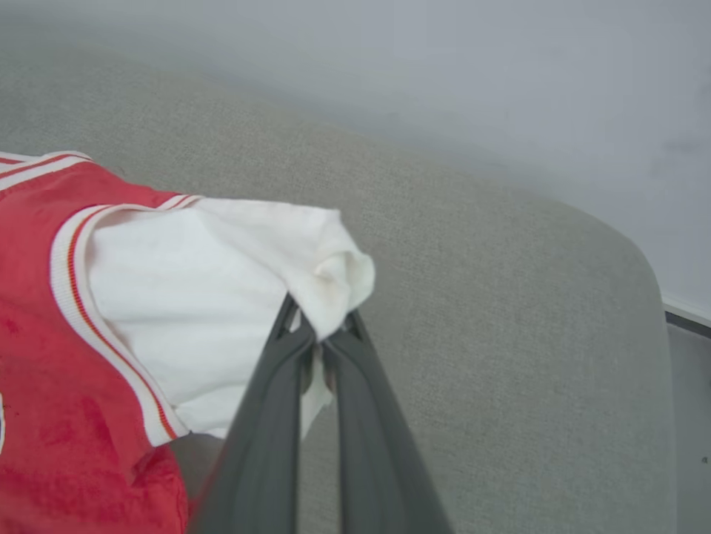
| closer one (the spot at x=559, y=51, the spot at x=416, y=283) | the spot at x=416, y=283 |
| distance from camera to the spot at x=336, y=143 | 38cm |
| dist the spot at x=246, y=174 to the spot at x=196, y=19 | 31cm |
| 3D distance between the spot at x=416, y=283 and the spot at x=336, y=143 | 17cm |
